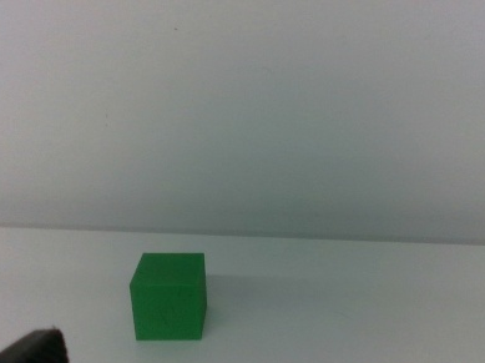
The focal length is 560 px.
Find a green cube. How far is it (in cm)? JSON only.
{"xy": [168, 280], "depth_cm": 41.6}
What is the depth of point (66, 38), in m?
0.599
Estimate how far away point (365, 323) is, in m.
0.471
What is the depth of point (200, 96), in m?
0.621
